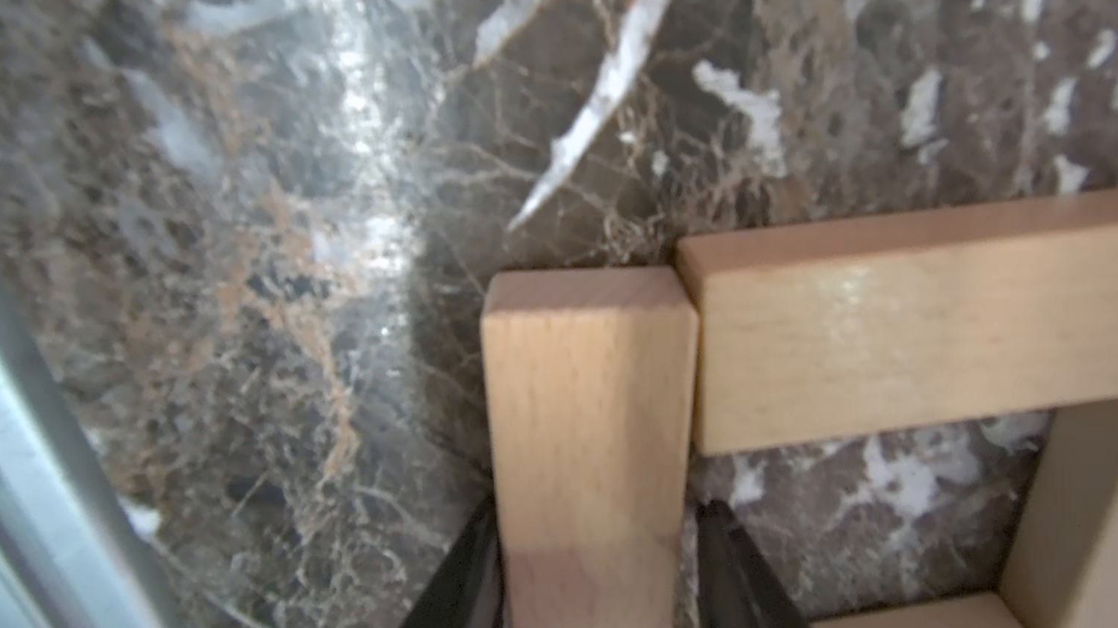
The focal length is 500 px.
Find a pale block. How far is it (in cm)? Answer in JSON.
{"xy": [589, 336], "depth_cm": 6.8}
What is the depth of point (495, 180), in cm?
7.3
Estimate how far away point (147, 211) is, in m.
0.070
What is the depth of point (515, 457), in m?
0.075
